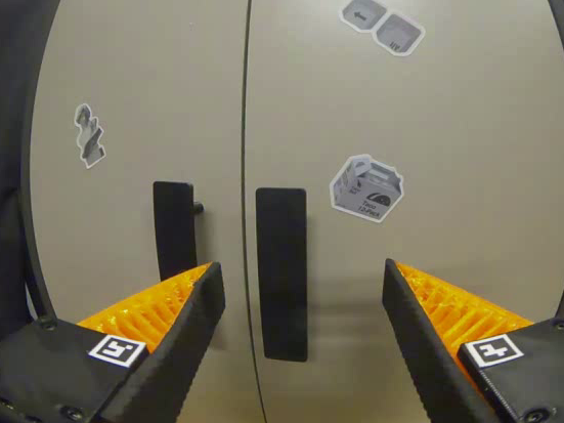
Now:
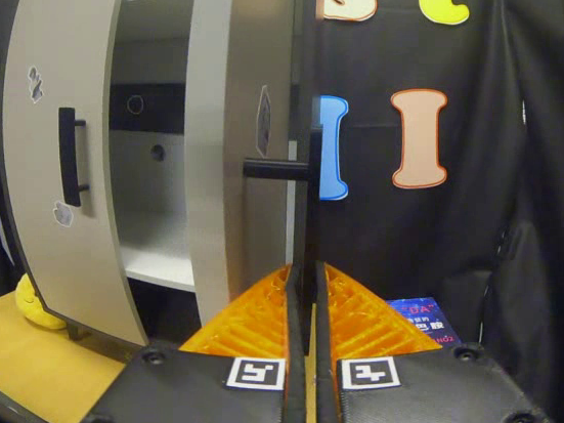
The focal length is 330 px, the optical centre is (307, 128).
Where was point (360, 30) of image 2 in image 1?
hidden
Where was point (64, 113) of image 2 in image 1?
[167, 190]
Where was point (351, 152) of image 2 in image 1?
hidden
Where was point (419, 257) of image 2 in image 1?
hidden
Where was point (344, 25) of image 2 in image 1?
hidden
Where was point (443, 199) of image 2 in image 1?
hidden
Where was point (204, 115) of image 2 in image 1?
moved
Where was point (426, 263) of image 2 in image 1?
hidden
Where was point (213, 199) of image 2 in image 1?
moved
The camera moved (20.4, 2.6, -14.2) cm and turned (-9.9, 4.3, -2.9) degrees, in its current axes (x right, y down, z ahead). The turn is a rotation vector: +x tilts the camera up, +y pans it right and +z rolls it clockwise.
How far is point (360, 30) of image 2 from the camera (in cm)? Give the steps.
Same point in image 1: hidden, so can't triangulate
Depth by eye ≈ 96.6 cm
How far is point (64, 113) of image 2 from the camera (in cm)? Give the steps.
Same point in image 1: (167, 190)
Lens distortion: too large to triangulate
Depth by eye ≈ 33.6 cm
